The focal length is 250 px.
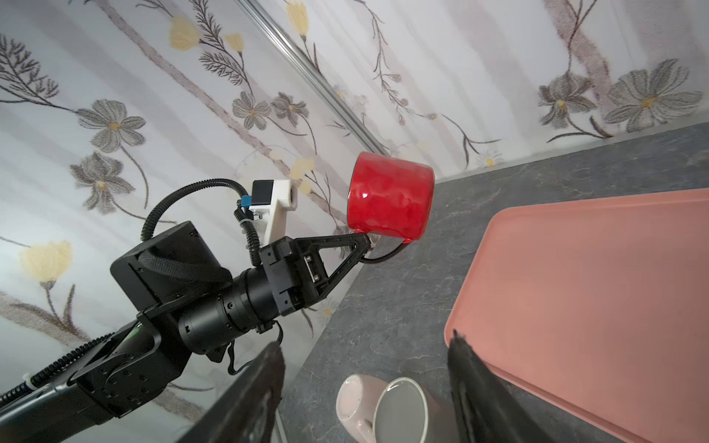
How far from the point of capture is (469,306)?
0.41 meters

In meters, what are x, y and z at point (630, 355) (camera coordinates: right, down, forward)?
(0.265, 0.133, 0.248)

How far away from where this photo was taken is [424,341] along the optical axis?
1.444 ft

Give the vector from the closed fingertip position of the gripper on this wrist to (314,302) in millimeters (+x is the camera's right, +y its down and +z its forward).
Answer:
(-49, 35, 161)

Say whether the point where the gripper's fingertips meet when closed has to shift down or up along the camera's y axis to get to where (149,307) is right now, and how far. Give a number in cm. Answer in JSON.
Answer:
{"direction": "down", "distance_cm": 3.4}

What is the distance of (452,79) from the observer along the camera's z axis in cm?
55.5

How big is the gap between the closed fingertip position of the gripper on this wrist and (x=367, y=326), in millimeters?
520

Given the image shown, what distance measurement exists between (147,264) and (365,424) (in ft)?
0.98

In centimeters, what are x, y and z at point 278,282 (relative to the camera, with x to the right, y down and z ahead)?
(-7.9, 6.1, 23.3)

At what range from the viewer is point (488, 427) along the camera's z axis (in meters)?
0.07

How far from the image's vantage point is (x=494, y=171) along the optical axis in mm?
599

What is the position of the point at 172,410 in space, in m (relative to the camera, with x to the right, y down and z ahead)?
(-0.441, 0.424, 0.572)

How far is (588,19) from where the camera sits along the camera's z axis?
0.37m

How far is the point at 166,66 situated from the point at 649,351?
0.95 metres

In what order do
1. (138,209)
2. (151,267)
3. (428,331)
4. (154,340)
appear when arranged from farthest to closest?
(138,209)
(428,331)
(154,340)
(151,267)

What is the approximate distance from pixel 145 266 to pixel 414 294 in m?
0.45

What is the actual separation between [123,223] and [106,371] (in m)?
0.46

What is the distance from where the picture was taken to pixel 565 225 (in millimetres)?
380

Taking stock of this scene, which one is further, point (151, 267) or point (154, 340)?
point (154, 340)

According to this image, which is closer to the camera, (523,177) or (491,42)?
(491,42)

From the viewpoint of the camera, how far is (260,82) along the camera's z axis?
0.71 metres

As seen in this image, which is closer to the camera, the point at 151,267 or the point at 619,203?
the point at 151,267

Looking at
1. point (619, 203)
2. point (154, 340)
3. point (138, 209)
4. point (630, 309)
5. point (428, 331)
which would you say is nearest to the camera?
point (154, 340)

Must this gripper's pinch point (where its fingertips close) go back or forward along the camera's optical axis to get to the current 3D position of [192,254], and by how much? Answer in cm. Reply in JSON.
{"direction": "forward", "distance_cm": 14.6}

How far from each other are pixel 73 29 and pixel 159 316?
0.67 metres

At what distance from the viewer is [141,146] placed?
0.57 metres

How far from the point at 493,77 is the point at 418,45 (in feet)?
0.56
